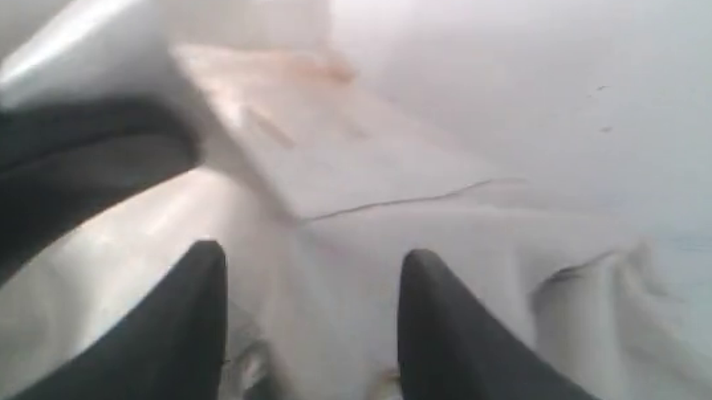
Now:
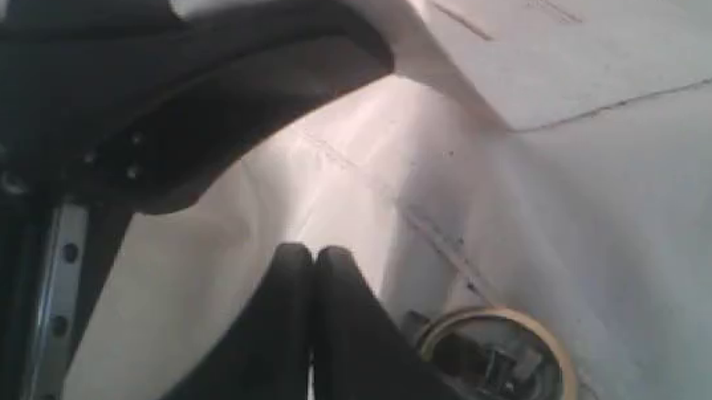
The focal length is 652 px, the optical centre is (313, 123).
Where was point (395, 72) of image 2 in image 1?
[200, 166]
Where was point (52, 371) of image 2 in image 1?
out of view
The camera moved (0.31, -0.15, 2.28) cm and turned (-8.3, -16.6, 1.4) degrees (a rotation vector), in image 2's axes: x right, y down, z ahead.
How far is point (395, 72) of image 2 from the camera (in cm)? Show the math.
Same point in image 1: (200, 166)
Lens distortion: small
Corrected for the turn = (200, 166) rotated by (8.3, 16.6, -1.4) degrees = (391, 71)
Disparity in x = 391 - 395 = -4 px, too small to triangulate
Depth by eye: about 13.1 cm
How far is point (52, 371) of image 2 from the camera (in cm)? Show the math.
Same point in image 1: out of view, so can't triangulate
Depth by eye: about 13.0 cm
